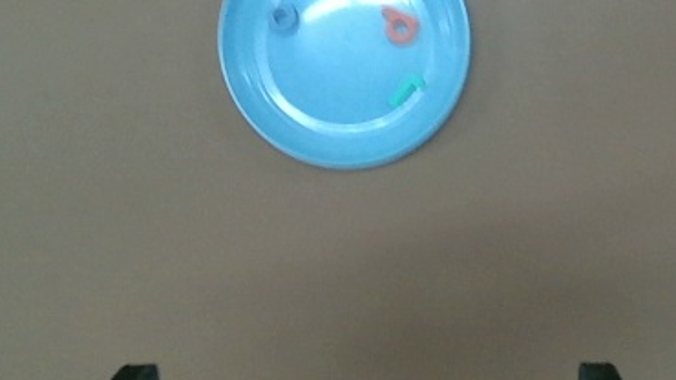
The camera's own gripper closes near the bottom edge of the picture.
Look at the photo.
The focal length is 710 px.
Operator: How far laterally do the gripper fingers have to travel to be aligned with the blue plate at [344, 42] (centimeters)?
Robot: Should be 4.9 cm to the left.
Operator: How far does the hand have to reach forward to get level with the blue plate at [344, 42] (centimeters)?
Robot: That'd be 41.8 cm.
